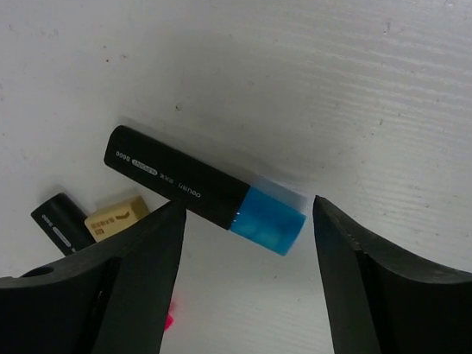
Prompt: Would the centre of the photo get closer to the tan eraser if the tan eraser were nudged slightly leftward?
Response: No

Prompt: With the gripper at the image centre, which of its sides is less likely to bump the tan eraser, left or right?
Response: Right

